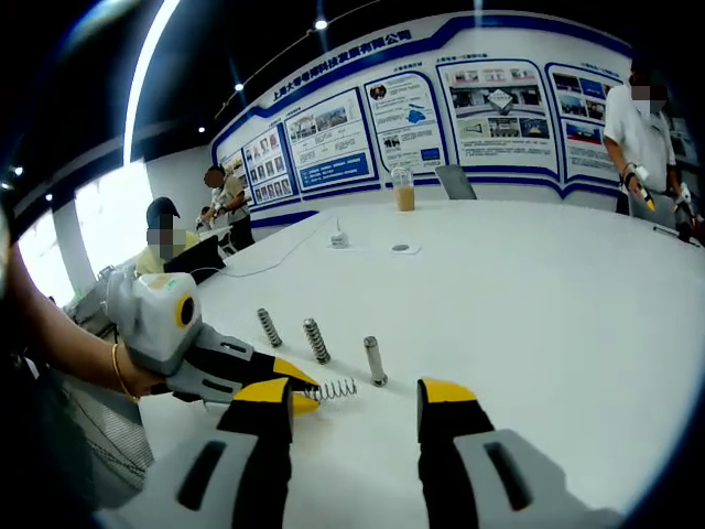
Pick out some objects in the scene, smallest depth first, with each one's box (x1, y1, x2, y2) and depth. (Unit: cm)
- metal bolt: [364, 336, 388, 387], 20.8 cm
- white charger: [330, 218, 348, 249], 59.3 cm
- black laptop: [164, 236, 225, 284], 64.9 cm
- gray laptop: [435, 165, 477, 199], 110.3 cm

